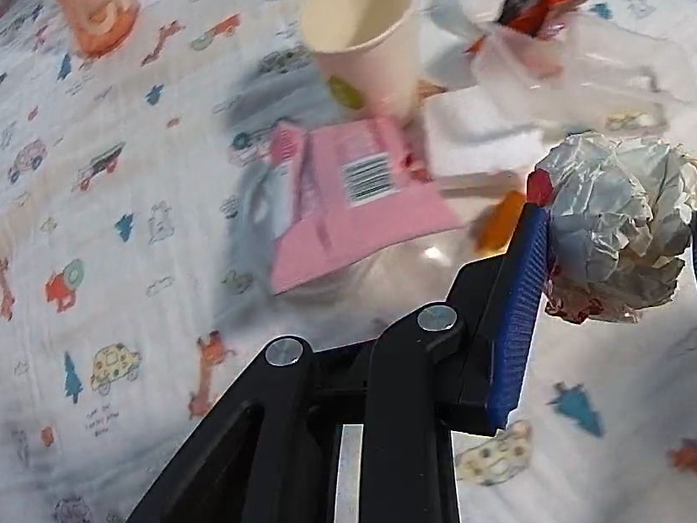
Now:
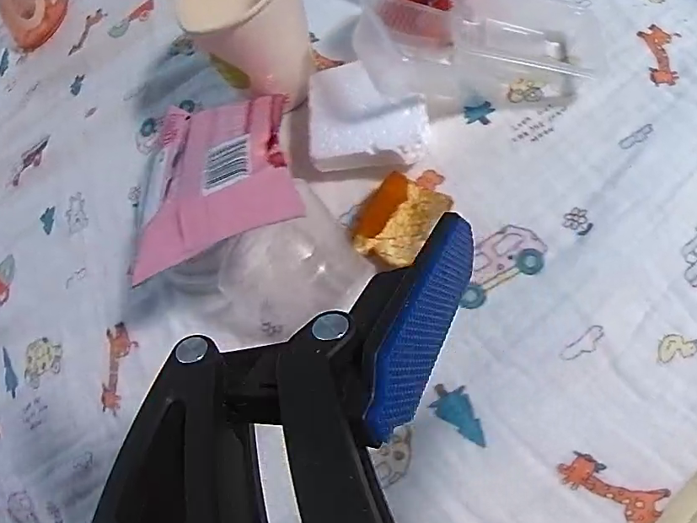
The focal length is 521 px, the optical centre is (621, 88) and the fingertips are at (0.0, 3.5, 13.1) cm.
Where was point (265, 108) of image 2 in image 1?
[390, 128]
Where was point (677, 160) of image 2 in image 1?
out of view
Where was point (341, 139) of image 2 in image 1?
[462, 159]
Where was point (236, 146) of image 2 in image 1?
[375, 162]
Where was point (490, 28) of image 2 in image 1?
[591, 61]
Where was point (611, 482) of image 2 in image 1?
out of view
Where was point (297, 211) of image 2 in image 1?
[450, 224]
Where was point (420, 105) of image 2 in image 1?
[536, 130]
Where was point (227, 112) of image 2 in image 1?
[351, 130]
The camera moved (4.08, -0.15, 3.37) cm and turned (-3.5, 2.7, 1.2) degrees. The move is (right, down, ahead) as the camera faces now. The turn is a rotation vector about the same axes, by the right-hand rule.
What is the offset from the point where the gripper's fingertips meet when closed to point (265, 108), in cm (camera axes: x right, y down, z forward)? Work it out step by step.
In image 1: (390, 128)
Lens distortion: too large to triangulate
Estimated depth ≈ 19.9 cm
Right of the camera ≈ -16.5 cm
Down from the camera ≈ 0.9 cm
Offset = (right, down, depth) - fingertips = (-16.5, 0.9, 19.9) - (0.0, 3.5, 13.1) = (-16.5, -2.6, 6.8) cm
If I closed now, would that point be between the fingertips? no
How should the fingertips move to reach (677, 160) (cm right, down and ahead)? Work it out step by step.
In image 1: out of view, so can't triangulate
Estimated depth ≈ 27.7 cm
Right of the camera = (x - centre x) × depth / focal length = (677 - 621) × 27.7 / 521 = 3.0 cm
Down from the camera = (y - centre y) × depth / focal length = (160 - 88) × 27.7 / 521 = 3.8 cm
Offset = (right, down, depth) - fingertips = (3.0, 3.8, 27.7) - (0.0, 3.5, 13.1) = (3.0, 0.3, 14.6) cm
If I closed now, would that point be between the fingertips? no
